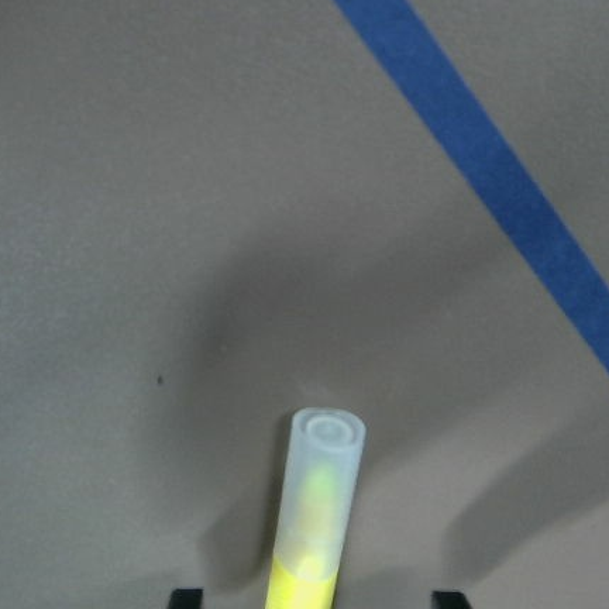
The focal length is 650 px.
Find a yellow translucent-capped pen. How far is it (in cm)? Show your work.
Pixel: (312, 532)
Endpoints: (280, 505), (350, 515)
Size in pixels = √((350 − 280)² + (515 − 505)²) = 71 px
Physical size ≈ 1.6 cm
Distance from the camera = focal length × physical size ÷ size in pixels = 650 × 1.6 ÷ 71 = 14.6 cm
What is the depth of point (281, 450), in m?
0.150
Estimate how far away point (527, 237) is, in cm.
13.2
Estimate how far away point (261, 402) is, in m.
0.145
